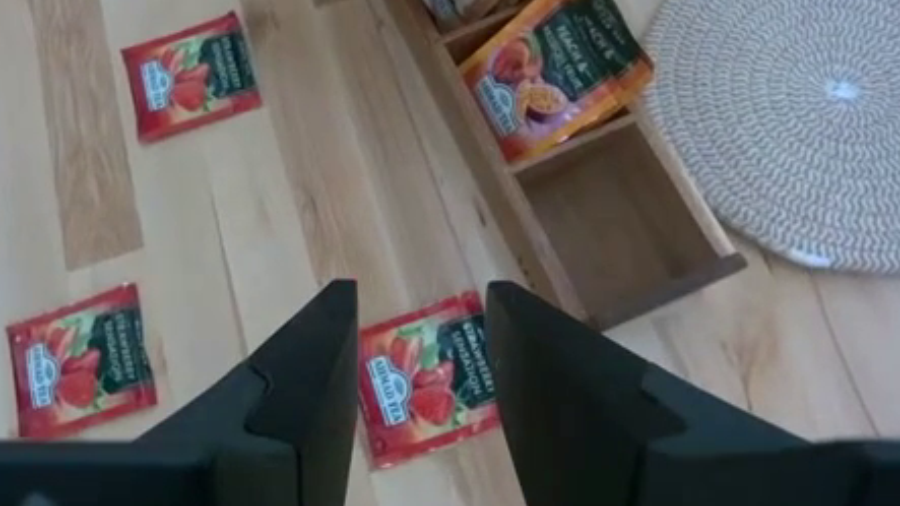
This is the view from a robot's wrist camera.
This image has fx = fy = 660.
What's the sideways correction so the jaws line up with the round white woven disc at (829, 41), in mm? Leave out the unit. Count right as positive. 242
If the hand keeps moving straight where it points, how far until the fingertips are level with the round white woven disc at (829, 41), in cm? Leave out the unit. 26.2
